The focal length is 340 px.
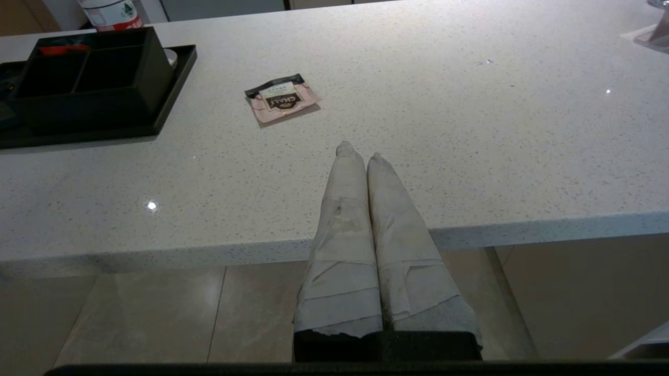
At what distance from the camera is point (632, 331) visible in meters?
0.621

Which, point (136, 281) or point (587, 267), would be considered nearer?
point (587, 267)

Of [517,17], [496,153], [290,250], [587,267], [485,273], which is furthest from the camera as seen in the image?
[485,273]

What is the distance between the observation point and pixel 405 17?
659 mm

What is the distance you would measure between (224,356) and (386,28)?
1094 millimetres

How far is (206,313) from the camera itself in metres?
1.234

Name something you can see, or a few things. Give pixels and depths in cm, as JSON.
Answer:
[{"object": "sachet", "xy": [283, 99], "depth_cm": 48.6}]

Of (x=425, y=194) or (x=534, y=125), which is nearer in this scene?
(x=425, y=194)

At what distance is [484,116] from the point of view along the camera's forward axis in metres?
0.434

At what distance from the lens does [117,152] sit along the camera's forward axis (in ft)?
1.452

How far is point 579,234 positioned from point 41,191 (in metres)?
0.597

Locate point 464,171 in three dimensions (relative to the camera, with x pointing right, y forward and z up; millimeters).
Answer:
(143, 374, 18)

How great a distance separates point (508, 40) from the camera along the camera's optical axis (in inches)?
22.32

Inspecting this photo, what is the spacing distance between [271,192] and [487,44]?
0.446 metres

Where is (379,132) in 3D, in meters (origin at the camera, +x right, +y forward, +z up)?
(0.056, 0.428, 0.070)

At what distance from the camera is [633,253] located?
0.601 meters

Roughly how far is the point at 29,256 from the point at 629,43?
33.31 inches

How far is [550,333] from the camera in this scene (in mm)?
887
